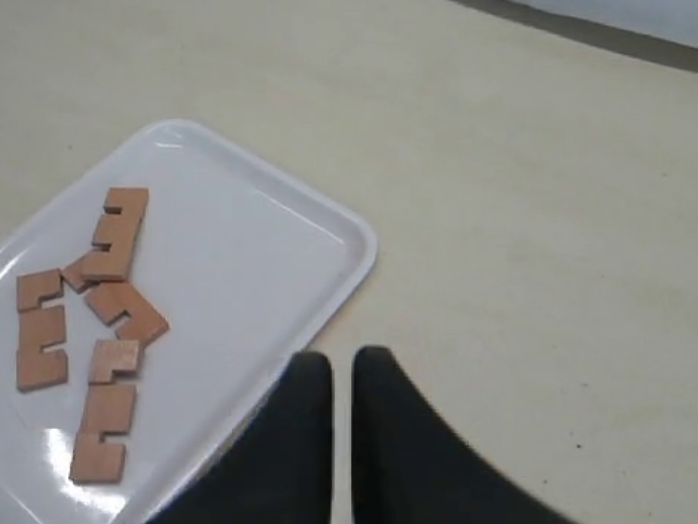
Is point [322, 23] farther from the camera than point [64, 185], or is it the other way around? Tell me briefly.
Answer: Of point [322, 23] and point [64, 185], the more remote from the camera is point [322, 23].
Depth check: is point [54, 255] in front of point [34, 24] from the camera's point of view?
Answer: Yes.
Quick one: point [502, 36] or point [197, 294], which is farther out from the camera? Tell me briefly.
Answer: Of the two, point [197, 294] and point [502, 36], the farther is point [502, 36].
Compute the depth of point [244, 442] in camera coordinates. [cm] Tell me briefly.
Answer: In camera coordinates, point [244, 442] has a depth of 8.6 centimetres.
